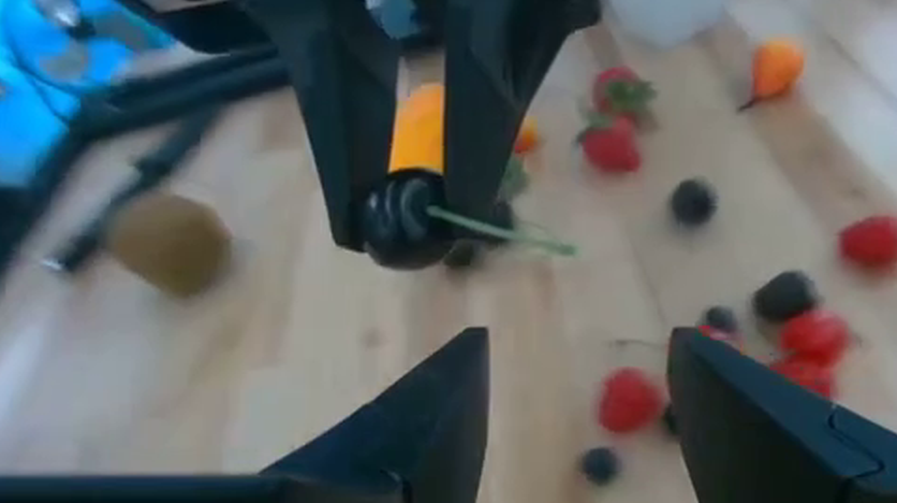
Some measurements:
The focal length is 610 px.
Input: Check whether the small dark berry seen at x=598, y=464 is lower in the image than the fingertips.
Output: Yes.
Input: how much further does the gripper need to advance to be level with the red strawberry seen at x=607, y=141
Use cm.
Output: 25.6 cm.
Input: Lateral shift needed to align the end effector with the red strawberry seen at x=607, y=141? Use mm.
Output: It's 32 mm to the right.
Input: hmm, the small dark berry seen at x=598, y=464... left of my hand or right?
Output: Right, that's it.
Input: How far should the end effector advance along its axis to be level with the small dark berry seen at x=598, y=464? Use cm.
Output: 9.5 cm more.
